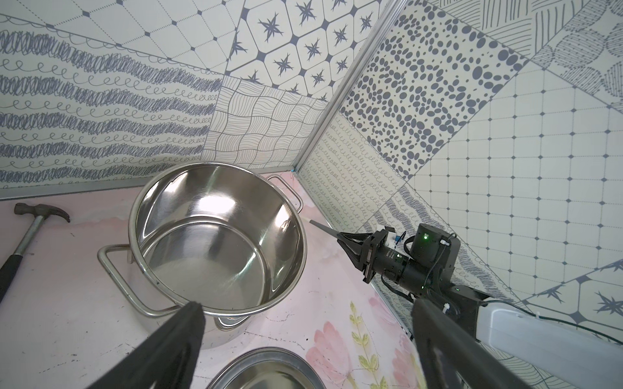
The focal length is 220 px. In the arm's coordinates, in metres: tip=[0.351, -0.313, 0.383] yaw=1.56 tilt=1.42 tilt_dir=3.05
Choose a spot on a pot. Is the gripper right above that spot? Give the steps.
Pot: at (217, 247)
Spot straight below the gripper: below the image
Error right in the image ≈ -0.044 m
Error up in the image ≈ 0.270 m
Image right, in the arm's axes = (cos(yaw), sin(yaw)) = (cos(1.56), sin(1.56)) = (0.011, 1.000)
Image up, in the arm's axes = (-sin(yaw), cos(yaw)) = (-1.000, 0.011)
Move = error right × image right + error up × image up = -0.044 × (0.011, 1.000) + 0.270 × (-1.000, 0.011) = (-0.270, -0.041) m
Target = tip + move = (0.351, -0.313) + (-0.270, -0.041) = (0.081, -0.354) m
Distance to move = √((-0.270)² + (-0.041)²) = 0.273 m
Lined up (within 0.02 m)? 0.273 ≥ 0.02, so no
